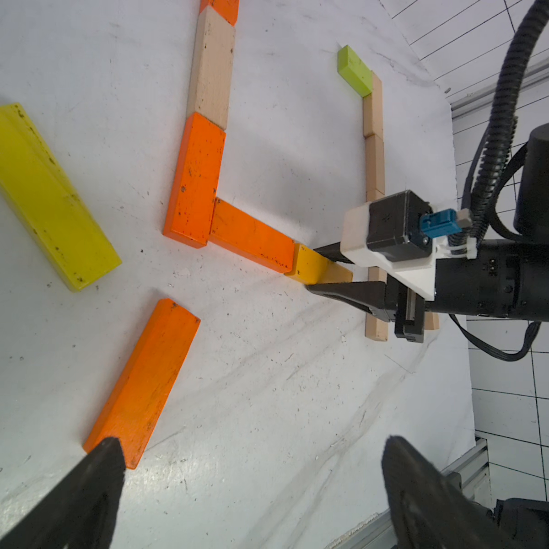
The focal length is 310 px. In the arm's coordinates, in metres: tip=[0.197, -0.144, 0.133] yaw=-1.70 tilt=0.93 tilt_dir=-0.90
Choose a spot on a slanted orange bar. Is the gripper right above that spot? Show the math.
Slanted orange bar: pixel (140, 393)
Spot straight below the gripper: (118, 395)
Offset right in the picture ≈ 0.012 m
Offset up in the picture ≈ -0.001 m
Picture right, in the arm's axes = (cos(yaw), sin(yaw)) = (cos(-1.70), sin(-1.70)) = (-0.129, -0.992)
Picture up, in the arm's axes = (-sin(yaw), cos(yaw)) = (0.992, -0.129)
Move = offset right × picture right + offset up × picture up = 0.012 × (-0.129, -0.992) + (-0.001) × (0.992, -0.129) = (-0.003, -0.012) m
New position = tip + move = (0.197, -0.144) + (-0.003, -0.012) = (0.194, -0.156) m
Distance to move = √((-0.003)² + (-0.012)²) = 0.012 m
Lined up (within 0.02 m)? 0.012 < 0.02, so yes
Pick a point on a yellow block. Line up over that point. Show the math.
Yellow block: pixel (0, 130)
Spot straight below the gripper: (118, 395)
Offset right in the picture ≈ -0.062 m
Offset up in the picture ≈ 0.120 m
Picture right, in the arm's axes = (cos(yaw), sin(yaw)) = (cos(-1.70), sin(-1.70)) = (-0.129, -0.992)
Picture up, in the arm's axes = (-sin(yaw), cos(yaw)) = (0.992, -0.129)
Move = offset right × picture right + offset up × picture up = -0.062 × (-0.129, -0.992) + 0.120 × (0.992, -0.129) = (0.127, 0.046) m
New position = tip + move = (0.197, -0.144) + (0.127, 0.046) = (0.324, -0.098) m
Distance to move = √(0.127² + 0.046²) = 0.135 m
Already lined up (within 0.02 m)? 0.135 ≥ 0.02, so no
